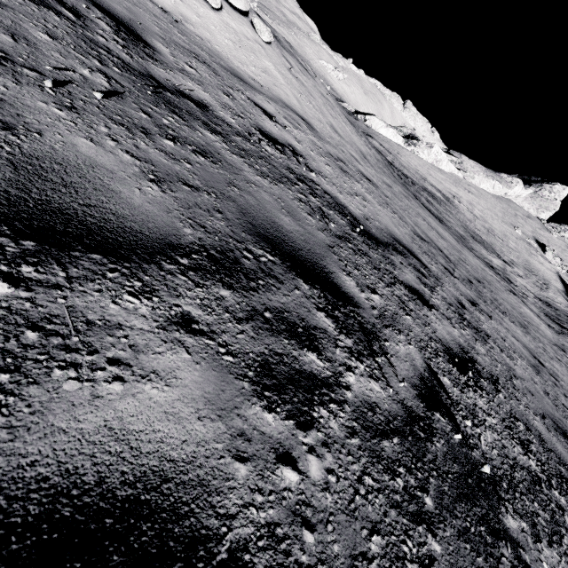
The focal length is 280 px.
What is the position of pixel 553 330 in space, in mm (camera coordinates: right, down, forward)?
(13952, 2414, 14711)

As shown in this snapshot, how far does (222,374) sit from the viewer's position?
1.21 metres

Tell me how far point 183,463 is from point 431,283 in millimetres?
5199

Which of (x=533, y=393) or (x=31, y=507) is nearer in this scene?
(x=31, y=507)

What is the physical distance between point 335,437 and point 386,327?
1489 millimetres

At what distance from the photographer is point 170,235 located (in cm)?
159

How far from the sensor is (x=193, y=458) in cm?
93

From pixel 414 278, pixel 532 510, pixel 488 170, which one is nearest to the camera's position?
pixel 532 510

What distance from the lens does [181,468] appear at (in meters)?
0.89

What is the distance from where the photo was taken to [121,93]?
2402 mm

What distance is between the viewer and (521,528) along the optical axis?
193 cm

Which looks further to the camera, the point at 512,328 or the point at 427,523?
the point at 512,328

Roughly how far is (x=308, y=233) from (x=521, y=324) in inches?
433

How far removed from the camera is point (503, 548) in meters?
1.65

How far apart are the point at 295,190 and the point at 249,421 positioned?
10.0 feet

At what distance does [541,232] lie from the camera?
3353cm

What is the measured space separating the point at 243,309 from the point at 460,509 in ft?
5.56

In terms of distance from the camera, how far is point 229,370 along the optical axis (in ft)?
4.09

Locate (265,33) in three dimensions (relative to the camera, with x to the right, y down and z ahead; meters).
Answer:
(-0.51, -7.01, 7.94)

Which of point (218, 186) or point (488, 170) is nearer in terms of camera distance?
point (218, 186)

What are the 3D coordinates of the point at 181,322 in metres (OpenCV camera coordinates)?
(-0.45, 0.17, 1.25)

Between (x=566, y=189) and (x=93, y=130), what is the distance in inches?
2402

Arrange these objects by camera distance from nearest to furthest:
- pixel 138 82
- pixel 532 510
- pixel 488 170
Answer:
1. pixel 532 510
2. pixel 138 82
3. pixel 488 170
